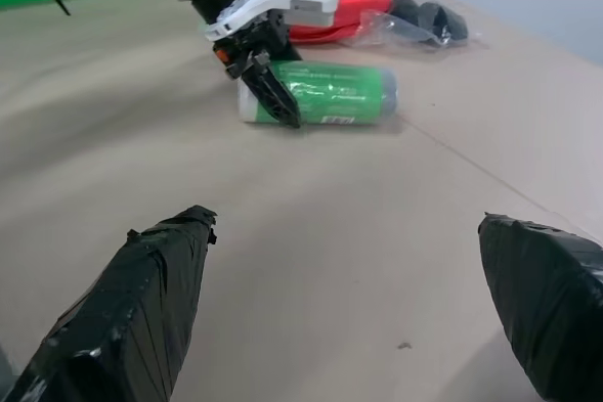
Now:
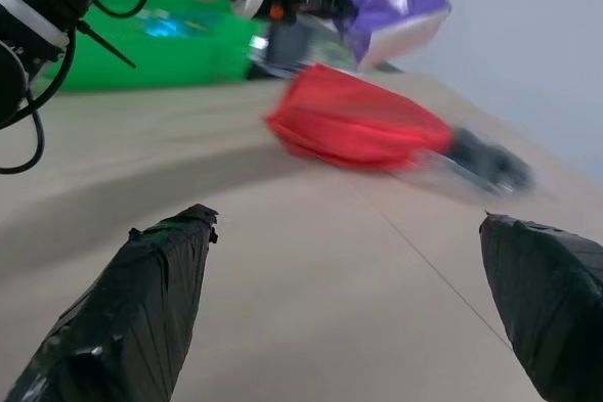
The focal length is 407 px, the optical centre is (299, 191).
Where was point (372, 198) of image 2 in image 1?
hidden
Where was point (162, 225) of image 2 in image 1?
on the gripper
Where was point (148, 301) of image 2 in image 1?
on the gripper
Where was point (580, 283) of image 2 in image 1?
on the gripper
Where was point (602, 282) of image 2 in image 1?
on the gripper
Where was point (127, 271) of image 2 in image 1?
on the gripper
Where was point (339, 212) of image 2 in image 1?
hidden
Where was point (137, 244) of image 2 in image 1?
on the gripper
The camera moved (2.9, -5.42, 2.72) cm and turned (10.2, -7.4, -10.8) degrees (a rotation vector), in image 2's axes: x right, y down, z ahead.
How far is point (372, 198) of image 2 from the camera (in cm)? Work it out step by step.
Same point in image 1: hidden, so can't triangulate
Depth by eye ≈ 44.1 cm
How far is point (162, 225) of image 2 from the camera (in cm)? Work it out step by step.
Same point in image 1: it moves with the camera, so can't triangulate
Depth by eye ≈ 8.6 cm
